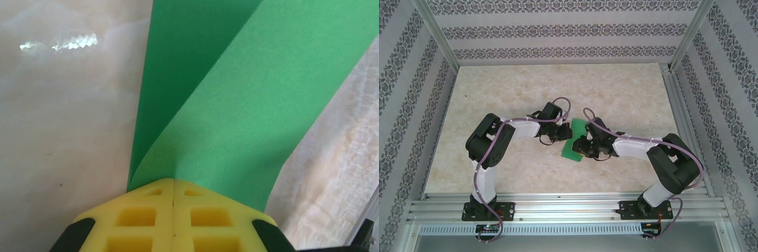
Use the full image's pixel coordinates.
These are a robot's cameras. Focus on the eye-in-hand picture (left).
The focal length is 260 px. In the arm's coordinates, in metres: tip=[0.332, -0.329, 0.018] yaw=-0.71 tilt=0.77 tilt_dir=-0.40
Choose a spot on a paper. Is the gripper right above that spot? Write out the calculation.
Paper: pixel (227, 84)
Where the gripper would land: (169, 189)
Offset right in the image ~ 0.024 m
Offset up in the image ~ 0.038 m
Image right, in the arm's axes = (cos(yaw), sin(yaw)) = (cos(-0.71), sin(-0.71)) = (0.758, -0.652)
Image up, in the arm's axes = (-sin(yaw), cos(yaw)) = (0.652, 0.758)
Move = offset right * image right + offset up * image up = 0.024 * (0.758, -0.652) + 0.038 * (0.652, 0.758) = (0.043, 0.013) m
Goal = tip + move = (0.332, -0.329) + (0.043, 0.013) = (0.375, -0.316) m
Distance to move = sqrt(0.043**2 + 0.013**2) = 0.045 m
Lined up (within 0.02 m)? 0.045 >= 0.02, so no
